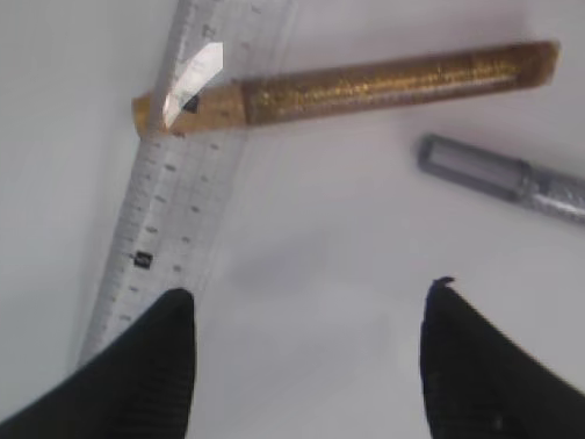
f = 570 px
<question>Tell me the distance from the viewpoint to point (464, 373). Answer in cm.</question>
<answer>Depth: 9 centimetres.</answer>
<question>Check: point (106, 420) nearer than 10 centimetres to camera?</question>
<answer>yes</answer>
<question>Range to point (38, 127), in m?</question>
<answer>Approximately 0.17 metres.</answer>
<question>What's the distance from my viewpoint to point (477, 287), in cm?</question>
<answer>Around 19 centimetres.</answer>
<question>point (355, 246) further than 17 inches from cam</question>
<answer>no</answer>
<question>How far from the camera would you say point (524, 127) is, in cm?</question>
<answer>18 centimetres.</answer>
